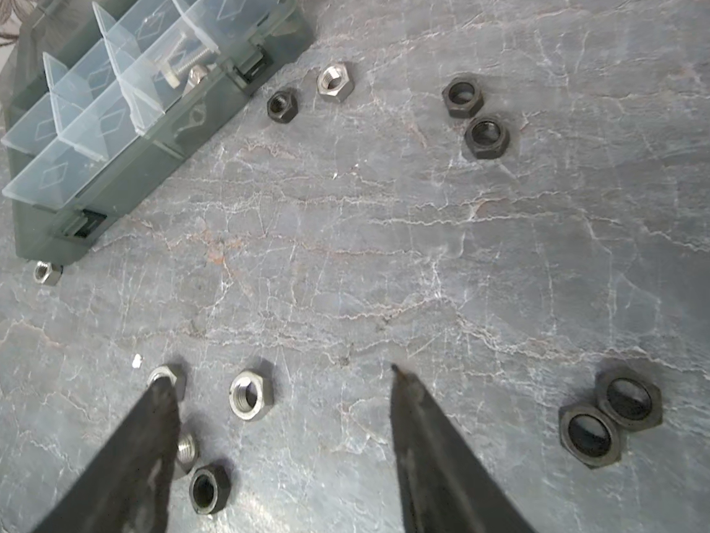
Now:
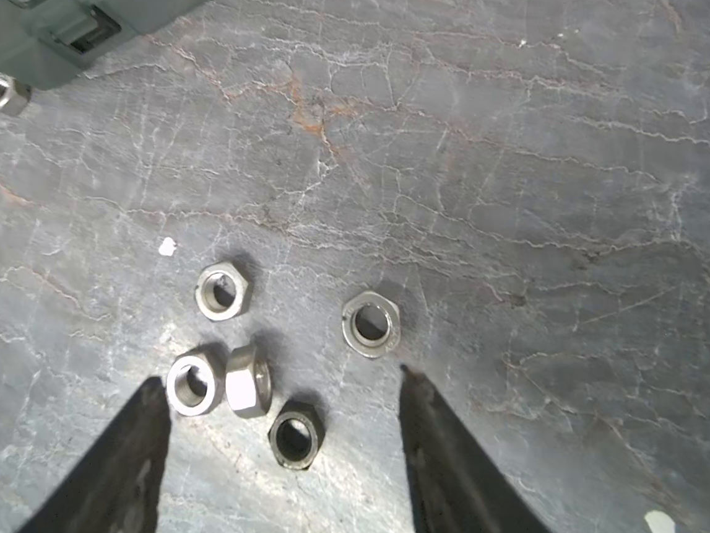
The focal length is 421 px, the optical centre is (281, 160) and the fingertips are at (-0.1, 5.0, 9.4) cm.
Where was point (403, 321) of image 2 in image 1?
[274, 391]
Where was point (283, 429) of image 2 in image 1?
[198, 485]
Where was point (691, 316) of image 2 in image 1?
[453, 353]
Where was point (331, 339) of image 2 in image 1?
[233, 413]
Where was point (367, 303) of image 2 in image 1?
[244, 379]
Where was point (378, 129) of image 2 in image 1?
[255, 252]
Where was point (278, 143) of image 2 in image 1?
[198, 274]
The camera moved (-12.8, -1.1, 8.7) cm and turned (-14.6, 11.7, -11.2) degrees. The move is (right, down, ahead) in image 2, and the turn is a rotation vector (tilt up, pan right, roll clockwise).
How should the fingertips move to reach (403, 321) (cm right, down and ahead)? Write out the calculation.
Same point in image 1: (274, 391)
Lens distortion: small
Without the rotation = (274, 391) rotated by (14.6, -11.7, 11.2) degrees = (159, 258)
Disparity in x = 159 - 403 = -244 px
Pixels from centre = 159 - 281 = -122 px
Depth = (focal length * move right - pixels from centre * move ahead) / disparity = (421 * (-12.8) - (-122) * 8.7) / (-244) = (-5388.8 - (-1061.4)) / (-244) = -4327.4 / (-244) = 17.7 cm
Right of the camera: about 5.2 cm
Down from the camera: about 6.4 cm
Offset = (right, down, depth) - fingertips = (5.2, 6.4, 17.7) - (-0.1, 5.0, 9.4) = (5.3, 1.4, 8.3) cm
If I closed now, would that point be between the fingertips? no
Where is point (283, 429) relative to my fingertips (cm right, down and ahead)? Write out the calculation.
Same point in image 1: (198, 485)
Lens distortion: small
Without the rotation = (198, 485) rotated by (14.6, -11.7, 11.2) degrees = (74, 328)
Disparity in x = 74 - 283 = -209 px
Pixels from centre = 74 - 281 = -207 px
Depth = (focal length * move right - pixels from centre * move ahead) / disparity = (421 * (-12.8) - (-207) * 8.7) / (-209) = (-5388.8 - (-1800.9)) / (-209) = -3587.9 / (-209) = 17.2 cm
Right of the camera: about 0.1 cm
Down from the camera: about 10.3 cm
Offset = (right, down, depth) - fingertips = (0.1, 10.3, 17.2) - (-0.1, 5.0, 9.4) = (0.2, 5.3, 7.8) cm
If I closed now, would that point be between the fingertips? no
